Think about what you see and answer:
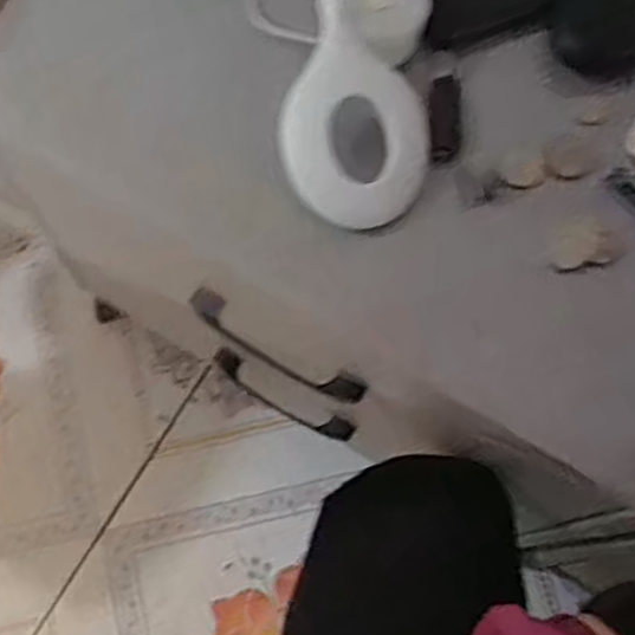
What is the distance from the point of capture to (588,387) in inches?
20.23

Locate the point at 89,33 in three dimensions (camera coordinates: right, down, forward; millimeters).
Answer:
(-133, -165, 497)

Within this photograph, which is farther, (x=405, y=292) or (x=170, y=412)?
(x=170, y=412)

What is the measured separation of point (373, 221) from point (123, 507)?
1.684ft

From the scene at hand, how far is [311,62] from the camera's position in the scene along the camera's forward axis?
1.534 ft

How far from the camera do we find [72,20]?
50.1 cm

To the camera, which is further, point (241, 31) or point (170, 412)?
point (170, 412)

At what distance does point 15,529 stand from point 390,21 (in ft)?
2.07

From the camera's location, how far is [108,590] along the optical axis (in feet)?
2.71

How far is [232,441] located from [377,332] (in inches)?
11.91

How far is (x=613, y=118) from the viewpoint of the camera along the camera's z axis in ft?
1.61

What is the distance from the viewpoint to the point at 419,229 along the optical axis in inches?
21.79

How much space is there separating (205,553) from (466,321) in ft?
1.40

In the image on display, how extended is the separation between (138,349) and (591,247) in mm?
546

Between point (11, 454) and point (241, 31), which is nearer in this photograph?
point (241, 31)

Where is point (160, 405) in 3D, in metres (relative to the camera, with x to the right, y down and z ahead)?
(-0.168, 0.093, 0.884)

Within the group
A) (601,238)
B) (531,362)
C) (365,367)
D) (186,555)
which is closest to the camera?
(601,238)

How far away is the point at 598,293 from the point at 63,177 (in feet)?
1.06

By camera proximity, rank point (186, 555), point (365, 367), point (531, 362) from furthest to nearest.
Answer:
point (186, 555), point (365, 367), point (531, 362)

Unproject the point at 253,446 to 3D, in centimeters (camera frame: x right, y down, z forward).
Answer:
(-6.6, 13.3, 85.6)

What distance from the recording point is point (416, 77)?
509 mm

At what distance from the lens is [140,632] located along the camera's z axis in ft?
2.68

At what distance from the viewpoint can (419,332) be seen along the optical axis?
1.949 ft
